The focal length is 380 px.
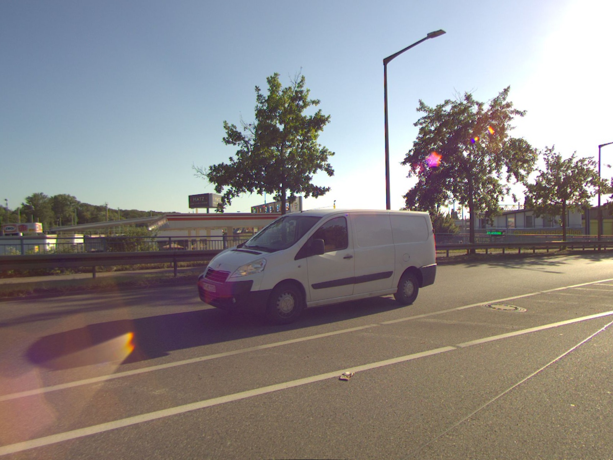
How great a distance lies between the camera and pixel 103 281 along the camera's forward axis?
346 inches

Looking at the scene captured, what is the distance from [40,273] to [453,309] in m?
11.7

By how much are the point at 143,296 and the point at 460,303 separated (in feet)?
21.7

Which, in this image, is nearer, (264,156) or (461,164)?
(264,156)

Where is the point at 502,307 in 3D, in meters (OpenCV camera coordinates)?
(3.91, 1.48, 7.46)

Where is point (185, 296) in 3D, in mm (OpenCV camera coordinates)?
(-2588, 1359, 8083)

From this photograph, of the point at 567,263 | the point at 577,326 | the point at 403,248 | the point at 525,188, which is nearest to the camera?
the point at 577,326

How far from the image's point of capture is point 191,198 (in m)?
35.5

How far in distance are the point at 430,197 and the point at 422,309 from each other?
13848 mm

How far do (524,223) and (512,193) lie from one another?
122ft

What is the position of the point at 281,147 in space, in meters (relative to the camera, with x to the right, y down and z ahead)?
(-0.82, -2.59, 12.28)

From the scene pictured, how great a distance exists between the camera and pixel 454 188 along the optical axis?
1952cm

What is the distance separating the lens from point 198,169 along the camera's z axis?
1230 centimetres

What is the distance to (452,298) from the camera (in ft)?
27.5

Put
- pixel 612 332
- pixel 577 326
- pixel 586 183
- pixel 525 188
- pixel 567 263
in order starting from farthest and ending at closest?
pixel 525 188 → pixel 586 183 → pixel 567 263 → pixel 577 326 → pixel 612 332

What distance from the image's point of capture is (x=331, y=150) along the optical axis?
1401 centimetres

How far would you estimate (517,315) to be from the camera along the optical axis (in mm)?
6922

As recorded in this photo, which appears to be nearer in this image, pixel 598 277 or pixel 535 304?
pixel 535 304

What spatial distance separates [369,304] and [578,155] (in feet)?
97.1

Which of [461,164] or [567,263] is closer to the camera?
[567,263]

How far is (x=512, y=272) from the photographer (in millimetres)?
13451

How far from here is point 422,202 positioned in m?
21.0

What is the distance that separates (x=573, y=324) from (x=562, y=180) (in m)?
26.5
